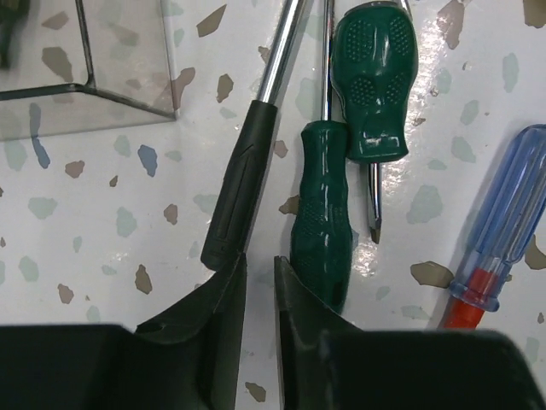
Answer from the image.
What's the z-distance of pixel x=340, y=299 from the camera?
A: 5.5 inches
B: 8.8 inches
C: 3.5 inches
A: 5.5 inches
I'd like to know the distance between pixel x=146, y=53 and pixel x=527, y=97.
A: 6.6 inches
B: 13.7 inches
A: 6.6 inches
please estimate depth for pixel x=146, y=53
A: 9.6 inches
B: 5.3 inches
B: 5.3 inches
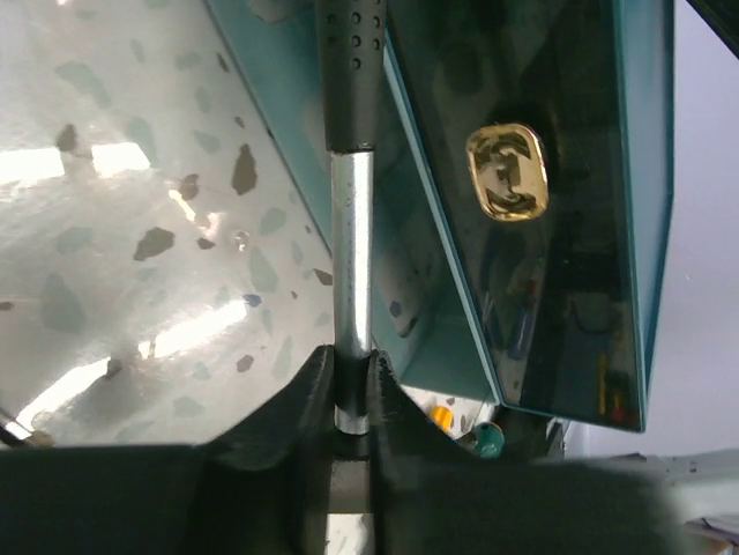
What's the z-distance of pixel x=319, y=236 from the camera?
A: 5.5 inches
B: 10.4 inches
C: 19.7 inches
B: 10.4 inches
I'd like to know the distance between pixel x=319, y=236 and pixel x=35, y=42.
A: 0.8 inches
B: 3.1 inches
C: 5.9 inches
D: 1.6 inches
C: 5.9 inches
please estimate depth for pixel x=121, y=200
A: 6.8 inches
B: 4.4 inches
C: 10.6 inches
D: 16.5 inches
A: 6.8 inches
